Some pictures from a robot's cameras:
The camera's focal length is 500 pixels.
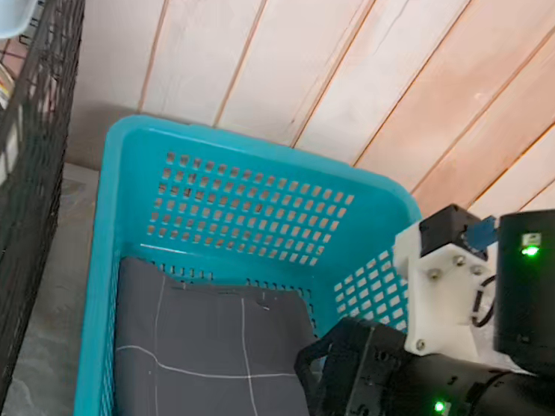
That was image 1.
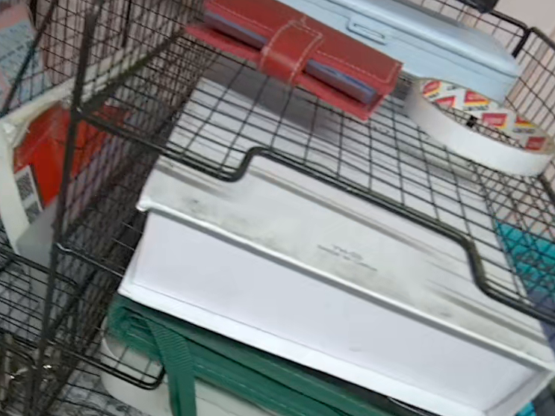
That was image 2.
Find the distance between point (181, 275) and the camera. 191 mm
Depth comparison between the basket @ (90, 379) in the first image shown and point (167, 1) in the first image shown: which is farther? point (167, 1) in the first image shown
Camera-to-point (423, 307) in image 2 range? 194 mm
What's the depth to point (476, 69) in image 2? 361 mm
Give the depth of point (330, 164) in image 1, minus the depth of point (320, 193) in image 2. 208 mm
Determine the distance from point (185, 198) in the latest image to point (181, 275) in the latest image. 28 mm
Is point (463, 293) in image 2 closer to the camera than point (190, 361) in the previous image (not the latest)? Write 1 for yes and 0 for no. 1
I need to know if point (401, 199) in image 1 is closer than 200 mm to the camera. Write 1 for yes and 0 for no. 0
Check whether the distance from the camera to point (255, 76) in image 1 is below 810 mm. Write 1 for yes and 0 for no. 1
